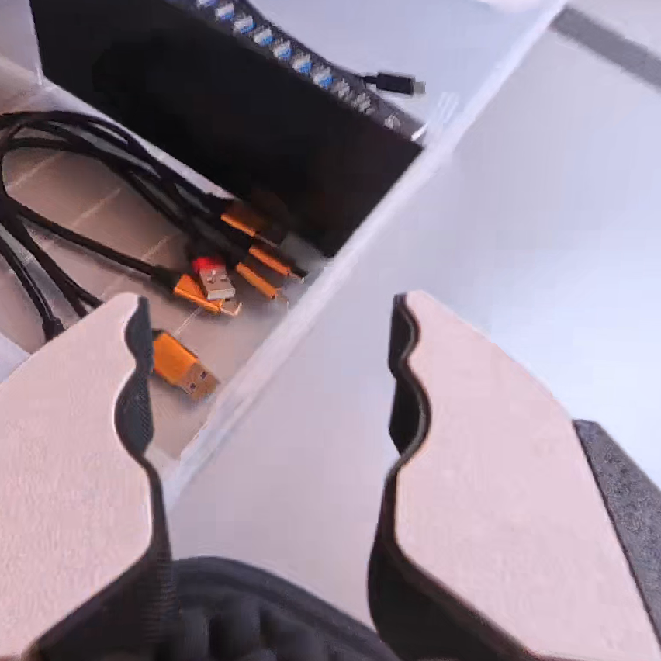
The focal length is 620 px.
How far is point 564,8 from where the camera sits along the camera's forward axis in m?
0.496

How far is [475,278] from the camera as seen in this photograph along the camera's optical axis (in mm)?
314

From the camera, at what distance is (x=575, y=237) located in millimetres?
351

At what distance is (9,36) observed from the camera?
0.278 meters

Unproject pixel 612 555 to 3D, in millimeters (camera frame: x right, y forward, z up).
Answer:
(32, 75, -26)

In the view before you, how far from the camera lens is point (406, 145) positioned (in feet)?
0.714

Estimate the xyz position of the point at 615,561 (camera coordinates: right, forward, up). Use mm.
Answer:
(32, 74, -26)

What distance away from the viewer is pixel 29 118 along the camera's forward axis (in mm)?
276

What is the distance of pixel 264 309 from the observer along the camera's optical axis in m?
0.269

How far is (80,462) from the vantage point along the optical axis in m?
0.081

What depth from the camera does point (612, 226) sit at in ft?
1.199
